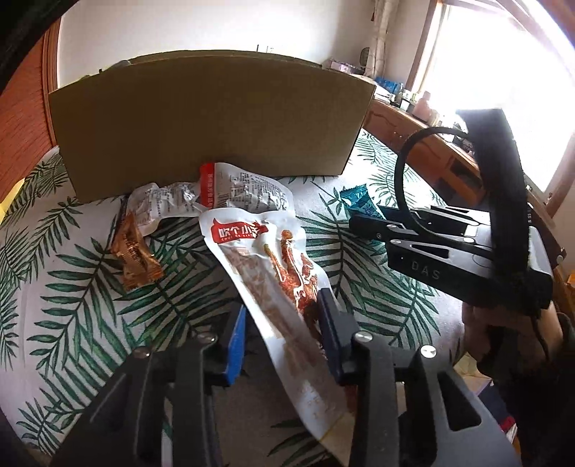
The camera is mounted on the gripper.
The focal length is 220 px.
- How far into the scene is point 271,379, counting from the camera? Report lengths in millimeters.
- Depth: 103 millimeters.
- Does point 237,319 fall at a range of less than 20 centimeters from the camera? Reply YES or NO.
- YES.
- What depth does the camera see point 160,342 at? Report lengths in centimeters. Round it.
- Estimated at 10 centimeters.
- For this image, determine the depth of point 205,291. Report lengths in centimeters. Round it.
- Depth: 13 centimeters.
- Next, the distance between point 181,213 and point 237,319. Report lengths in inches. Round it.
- Roughly 4 inches in a straight line.
